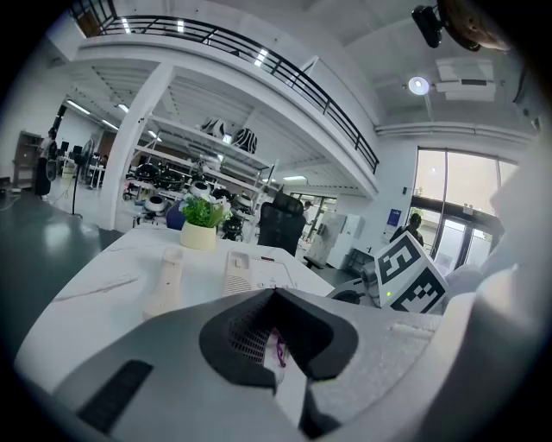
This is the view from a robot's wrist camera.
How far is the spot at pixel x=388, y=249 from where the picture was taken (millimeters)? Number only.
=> 141
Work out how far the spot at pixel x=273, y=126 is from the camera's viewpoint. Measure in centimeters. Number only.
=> 237.2
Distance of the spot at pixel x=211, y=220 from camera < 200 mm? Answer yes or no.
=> no
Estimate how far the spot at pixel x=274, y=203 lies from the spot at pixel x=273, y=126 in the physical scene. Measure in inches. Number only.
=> 84.2
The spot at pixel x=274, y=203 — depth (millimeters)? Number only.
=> 1256
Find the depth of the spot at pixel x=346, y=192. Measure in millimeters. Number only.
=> 4025
